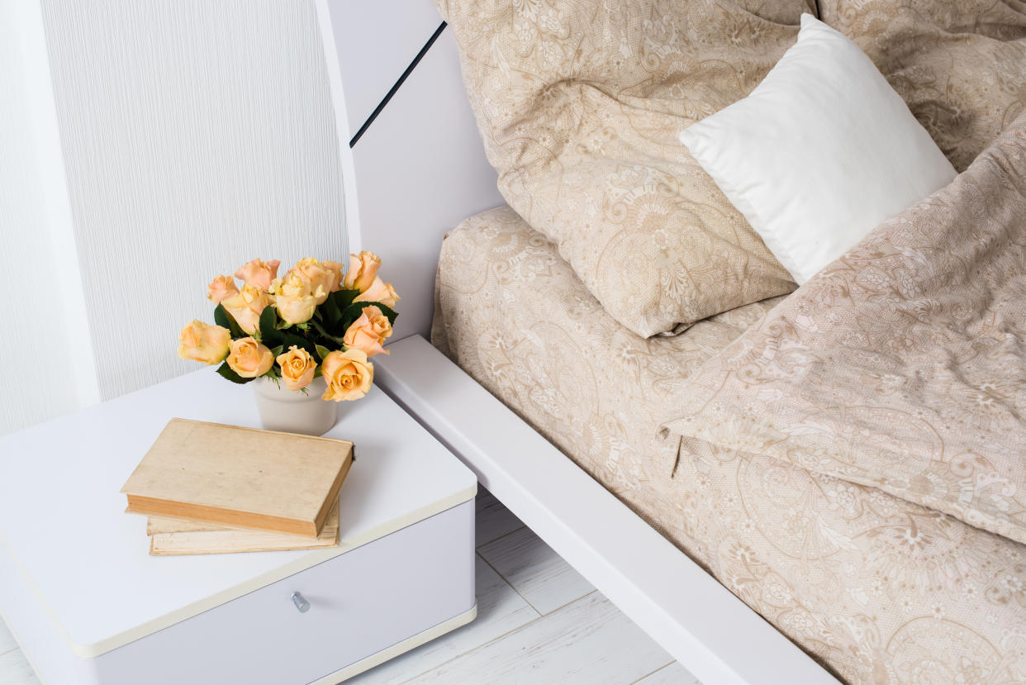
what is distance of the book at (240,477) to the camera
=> 1.43m
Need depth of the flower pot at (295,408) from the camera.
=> 1.53m
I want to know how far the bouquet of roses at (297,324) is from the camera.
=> 1.50m
